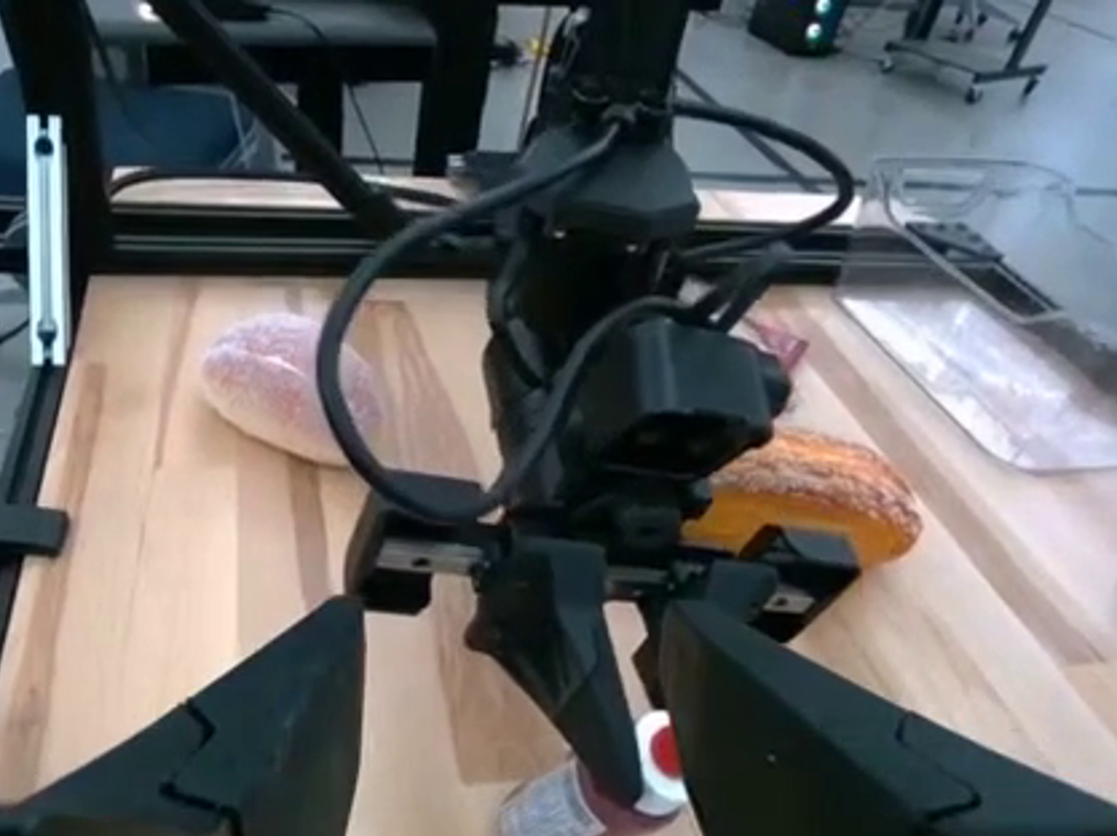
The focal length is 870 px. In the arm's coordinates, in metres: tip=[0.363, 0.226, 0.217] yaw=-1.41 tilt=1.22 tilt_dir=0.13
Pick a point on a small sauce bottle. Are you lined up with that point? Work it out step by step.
Small sauce bottle: pixel (569, 821)
Going straight down, the gripper lands: below the image
Offset right in the image ≈ 0.047 m
Offset up in the image ≈ 0.073 m
Image right, in the arm's axes = (cos(yaw), sin(yaw)) = (cos(-1.41), sin(-1.41)) = (0.160, -0.987)
Image up, in the arm's axes = (-sin(yaw), cos(yaw)) = (0.987, 0.160)
Move = offset right * image right + offset up * image up = 0.047 * (0.160, -0.987) + 0.073 * (0.987, 0.160) = (0.080, -0.035) m
New position = tip + move = (0.363, 0.226) + (0.080, -0.035) = (0.443, 0.191) m
Distance to move = sqrt(0.080^2 + (-0.035)^2) = 0.087 m
Lined up (within 0.02 m)? 0.087 >= 0.02, so no
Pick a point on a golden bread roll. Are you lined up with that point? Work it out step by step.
Golden bread roll: pixel (804, 483)
Going straight down, the gripper lands: below the image
Offset right in the image ≈ 0.187 m
Offset up in the image ≈ 0.258 m
Image right, in the arm's axes = (cos(yaw), sin(yaw)) = (cos(-1.41), sin(-1.41)) = (0.160, -0.987)
Image up, in the arm's axes = (-sin(yaw), cos(yaw)) = (0.987, 0.160)
Move = offset right * image right + offset up * image up = 0.187 * (0.160, -0.987) + 0.258 * (0.987, 0.160) = (0.285, -0.143) m
New position = tip + move = (0.363, 0.226) + (0.285, -0.143) = (0.648, 0.083) m
Distance to move = sqrt(0.285^2 + (-0.143)^2) = 0.319 m
Lined up (within 0.02 m)? 0.319 >= 0.02, so no
